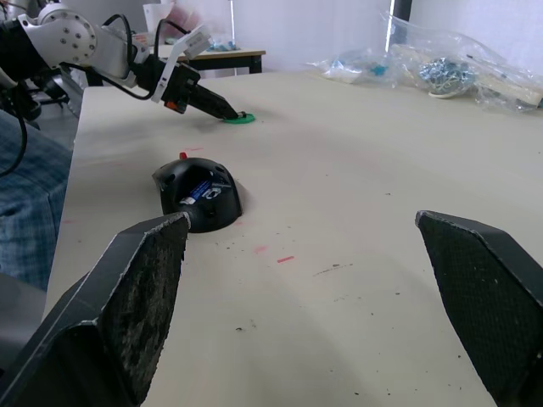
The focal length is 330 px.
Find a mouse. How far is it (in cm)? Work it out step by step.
Location: (197, 186)
Opposite edges: (161, 205), (235, 183)
Span in pixels = √((235 - 161)² + (205 - 183)²) = 77 px
True span ≈ 5.8 cm
Depth = focal length · true span / span in pixels = 330 · 5.8 / 77 = 24.9 cm
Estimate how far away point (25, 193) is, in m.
0.591
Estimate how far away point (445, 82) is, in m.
0.604
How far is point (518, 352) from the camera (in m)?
0.062
